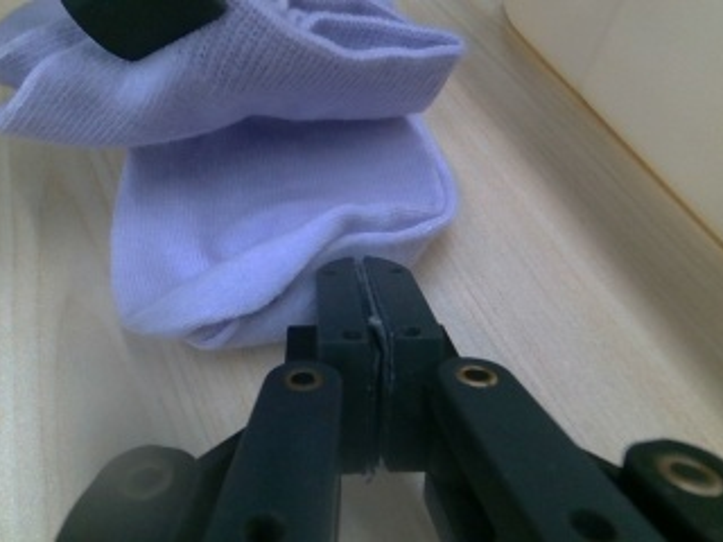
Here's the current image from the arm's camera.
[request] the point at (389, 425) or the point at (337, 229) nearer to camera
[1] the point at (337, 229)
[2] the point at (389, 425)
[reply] [2]
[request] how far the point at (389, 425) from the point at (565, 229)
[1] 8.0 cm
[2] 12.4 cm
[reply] [1]
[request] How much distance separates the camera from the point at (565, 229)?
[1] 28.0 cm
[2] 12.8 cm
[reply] [2]
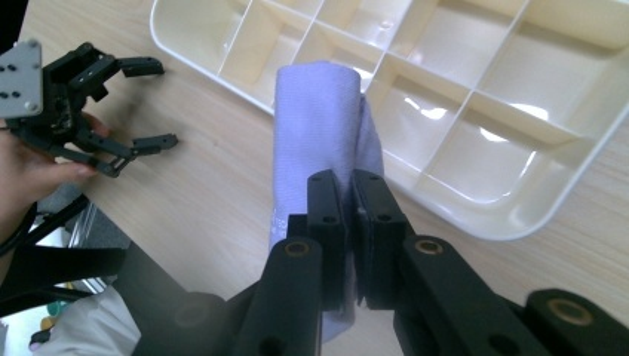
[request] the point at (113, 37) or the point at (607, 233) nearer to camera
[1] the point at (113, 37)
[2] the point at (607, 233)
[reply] [2]
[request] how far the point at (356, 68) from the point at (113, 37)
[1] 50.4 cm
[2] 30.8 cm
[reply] [2]
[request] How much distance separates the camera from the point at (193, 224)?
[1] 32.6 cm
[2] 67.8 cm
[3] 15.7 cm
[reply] [1]
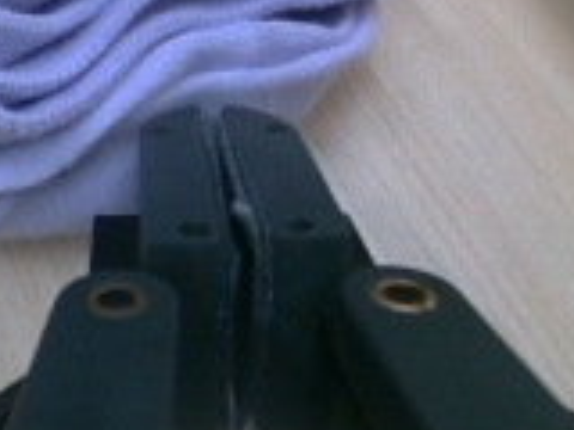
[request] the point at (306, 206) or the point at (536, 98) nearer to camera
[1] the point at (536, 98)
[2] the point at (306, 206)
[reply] [2]
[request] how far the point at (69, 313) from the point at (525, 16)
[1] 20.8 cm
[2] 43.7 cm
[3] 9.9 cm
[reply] [3]
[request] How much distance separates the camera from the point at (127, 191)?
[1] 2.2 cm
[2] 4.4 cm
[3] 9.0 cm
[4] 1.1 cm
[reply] [3]
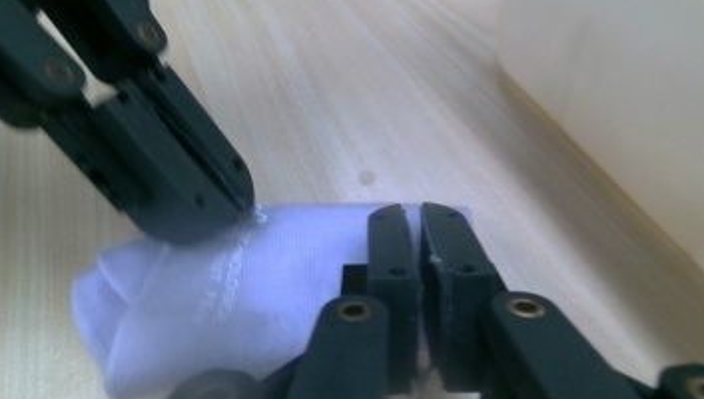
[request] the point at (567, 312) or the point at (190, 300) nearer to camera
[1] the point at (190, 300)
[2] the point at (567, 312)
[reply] [1]
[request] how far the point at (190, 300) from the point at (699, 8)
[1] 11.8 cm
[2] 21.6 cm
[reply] [1]
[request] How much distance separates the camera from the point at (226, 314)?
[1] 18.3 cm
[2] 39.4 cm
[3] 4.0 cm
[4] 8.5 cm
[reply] [4]
